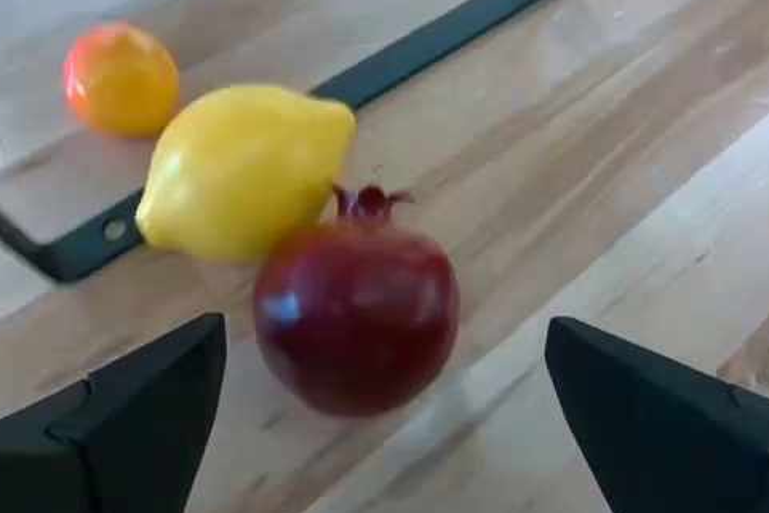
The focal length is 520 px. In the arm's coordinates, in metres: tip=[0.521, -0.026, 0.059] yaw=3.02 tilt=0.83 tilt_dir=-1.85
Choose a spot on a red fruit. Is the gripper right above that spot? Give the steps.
Red fruit: pixel (357, 312)
Spot straight below the gripper: (384, 342)
Gap right in the picture ≈ -0.006 m
Gap up in the picture ≈ 0.005 m
Picture right, in the arm's axes = (cos(yaw), sin(yaw)) = (cos(3.02), sin(3.02)) = (-0.993, 0.121)
Picture up, in the arm's axes = (-sin(yaw), cos(yaw)) = (-0.121, -0.993)
Move = gap right * picture right + gap up * picture up = -0.006 * (-0.993, 0.121) + 0.005 * (-0.121, -0.993) = (0.005, -0.006) m
Goal = tip + move = (0.521, -0.026) + (0.005, -0.006) = (0.526, -0.032) m
Length of the move = sqrt(0.005^2 + (-0.006)^2) = 0.008 m
Lined up (within 0.02 m)? 0.008 < 0.02, so yes
